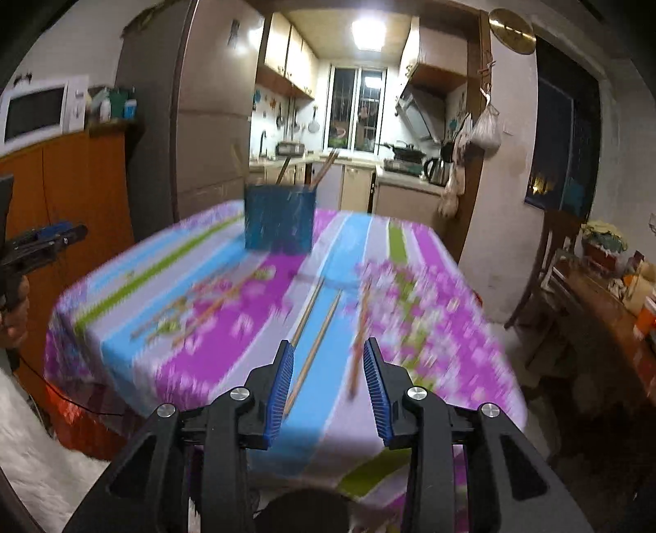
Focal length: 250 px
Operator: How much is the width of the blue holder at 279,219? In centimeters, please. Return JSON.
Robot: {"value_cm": 14}
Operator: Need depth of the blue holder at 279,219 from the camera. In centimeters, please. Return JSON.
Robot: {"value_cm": 48}
